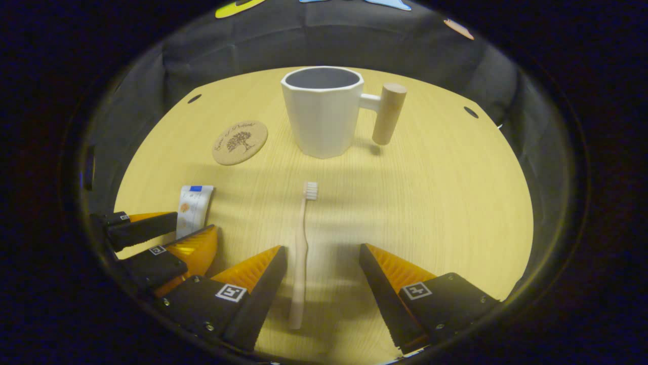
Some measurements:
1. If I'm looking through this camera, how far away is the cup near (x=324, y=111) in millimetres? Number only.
129
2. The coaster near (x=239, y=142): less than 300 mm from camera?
Yes.
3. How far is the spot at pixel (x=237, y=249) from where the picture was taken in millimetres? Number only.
143
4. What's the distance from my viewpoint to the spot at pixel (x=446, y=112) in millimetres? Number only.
259
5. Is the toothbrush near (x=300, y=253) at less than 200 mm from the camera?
Yes.
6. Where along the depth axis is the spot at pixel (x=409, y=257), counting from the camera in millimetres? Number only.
140
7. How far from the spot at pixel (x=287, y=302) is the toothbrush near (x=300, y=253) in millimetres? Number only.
64
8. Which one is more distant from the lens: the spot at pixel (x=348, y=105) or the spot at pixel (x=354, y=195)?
spot at pixel (x=354, y=195)
